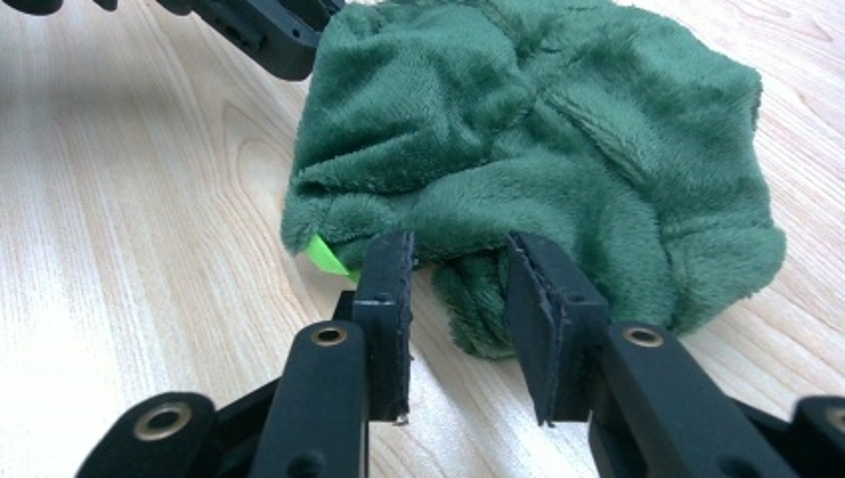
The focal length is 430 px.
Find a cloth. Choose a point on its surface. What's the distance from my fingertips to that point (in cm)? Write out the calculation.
Where the fingertips would meet: at (456, 263), depth ≈ 11.2 cm
Cloth: at (547, 118), depth ≈ 13.2 cm
Ahead = object depth - fingertip depth = 13.2 - 11.2 = 2.0 cm
Right of the fingertips ≈ 2.9 cm
Down from the fingertips ≈ -4.3 cm
Distance = sqrt(ahead^2 + right^2 + down^2) = sqrt(2.0^2 + 2.9^2 + (-4.3)^2) = 5.6 cm
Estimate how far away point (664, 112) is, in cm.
12.5
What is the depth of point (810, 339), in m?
0.146
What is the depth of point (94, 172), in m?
0.197
